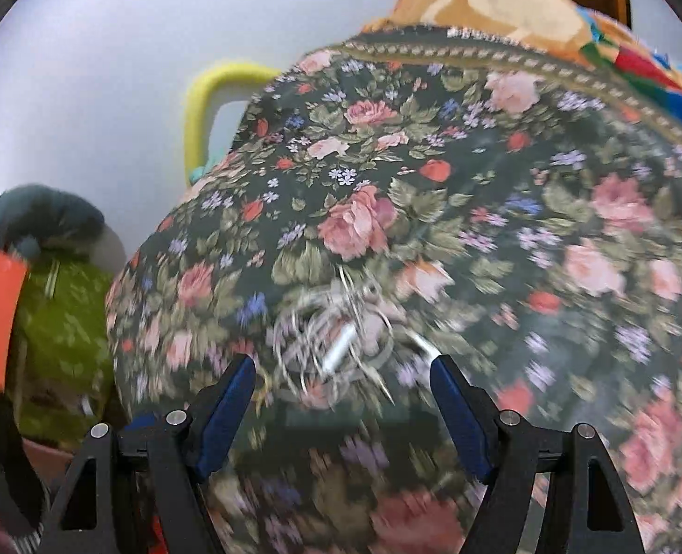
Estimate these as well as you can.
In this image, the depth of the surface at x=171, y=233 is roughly 280 millimeters.
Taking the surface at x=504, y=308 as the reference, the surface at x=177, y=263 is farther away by 107 millimeters.
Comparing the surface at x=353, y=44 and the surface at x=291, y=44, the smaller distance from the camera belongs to the surface at x=353, y=44.
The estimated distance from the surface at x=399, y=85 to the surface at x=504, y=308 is 276 millimeters.
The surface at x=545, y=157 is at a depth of 177 millimeters.
